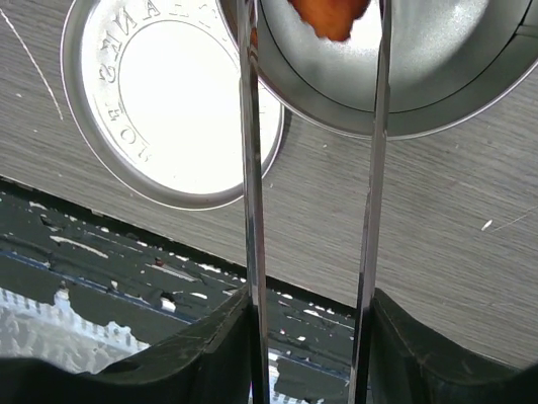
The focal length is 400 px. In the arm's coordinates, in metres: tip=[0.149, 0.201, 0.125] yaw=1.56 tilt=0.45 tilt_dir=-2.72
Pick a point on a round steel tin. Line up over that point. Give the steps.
Round steel tin: at (151, 66)
Where the gripper would land: (350, 193)
Offset right in the image: about -0.121 m
Offset up in the image: about 0.074 m
Image right, in the arm's axes = (cos(yaw), sin(yaw)) = (cos(1.56), sin(1.56)) = (0.011, 1.000)
Image up, in the arm's axes = (-sin(yaw), cos(yaw)) = (-1.000, 0.011)
Move = offset right * image right + offset up * image up = -0.121 * (0.011, 1.000) + 0.074 * (-1.000, 0.011) = (-0.075, -0.120) m
Target = tip + move = (0.149, 0.201) + (-0.075, -0.120) = (0.074, 0.081) m
Length of the move = sqrt((-0.075)^2 + (-0.120)^2) = 0.142 m
Lined up before moving (within 0.02 m)? 0.142 >= 0.02, so no
